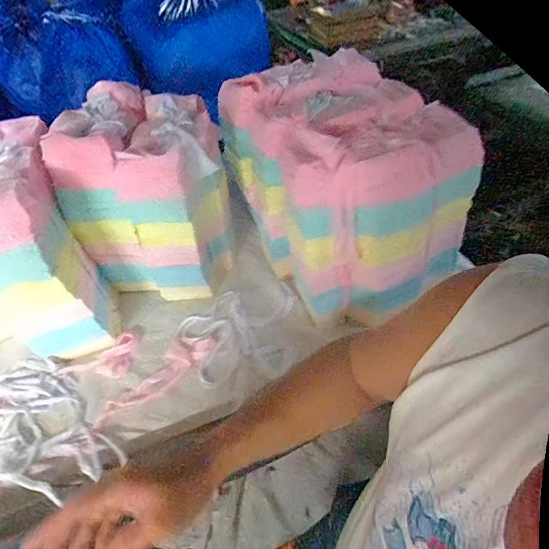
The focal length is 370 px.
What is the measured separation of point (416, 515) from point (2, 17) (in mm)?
2637

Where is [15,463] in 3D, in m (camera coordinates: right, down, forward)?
(-0.403, 0.295, 0.575)

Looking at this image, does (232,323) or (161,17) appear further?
(161,17)

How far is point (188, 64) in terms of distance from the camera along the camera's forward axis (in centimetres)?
105.2

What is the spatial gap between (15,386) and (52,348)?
93 mm

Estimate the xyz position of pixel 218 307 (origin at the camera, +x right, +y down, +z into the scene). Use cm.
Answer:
(-11.3, 6.6, 74.7)

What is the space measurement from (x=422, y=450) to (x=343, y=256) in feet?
1.137

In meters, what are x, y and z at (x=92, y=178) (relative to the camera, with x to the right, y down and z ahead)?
(-0.298, -0.157, 0.607)

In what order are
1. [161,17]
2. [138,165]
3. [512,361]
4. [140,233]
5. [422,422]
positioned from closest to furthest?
1. [512,361]
2. [422,422]
3. [138,165]
4. [140,233]
5. [161,17]

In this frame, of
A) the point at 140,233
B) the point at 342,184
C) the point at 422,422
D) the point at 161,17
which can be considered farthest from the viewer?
the point at 161,17

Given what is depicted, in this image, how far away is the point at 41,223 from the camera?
1.843ft

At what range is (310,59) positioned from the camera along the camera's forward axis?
0.786m

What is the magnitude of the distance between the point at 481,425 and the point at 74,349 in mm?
666

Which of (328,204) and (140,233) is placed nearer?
(328,204)

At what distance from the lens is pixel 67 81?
1.071 meters

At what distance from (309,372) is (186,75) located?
0.944 metres

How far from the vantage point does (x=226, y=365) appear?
660mm

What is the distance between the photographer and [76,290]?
62.0 cm

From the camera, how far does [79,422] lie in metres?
0.621

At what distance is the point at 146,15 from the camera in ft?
3.371

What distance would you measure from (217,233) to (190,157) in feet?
0.580

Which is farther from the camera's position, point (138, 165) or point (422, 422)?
point (138, 165)

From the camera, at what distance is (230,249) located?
2.662ft
